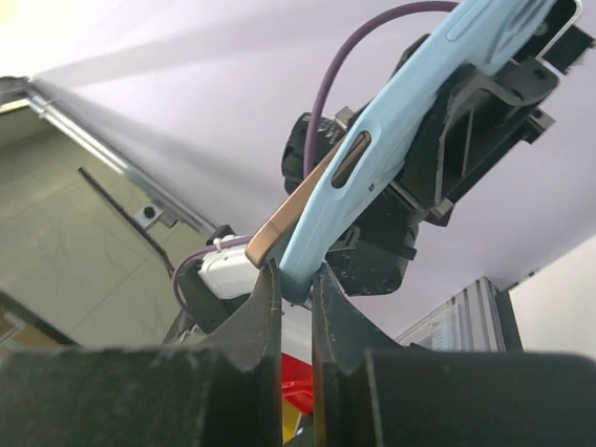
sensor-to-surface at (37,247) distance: 2624 mm
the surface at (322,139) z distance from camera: 283 mm
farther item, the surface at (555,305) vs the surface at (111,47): the surface at (111,47)
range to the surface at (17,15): 750 mm
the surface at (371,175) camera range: 136 mm
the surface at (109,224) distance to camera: 2982 mm
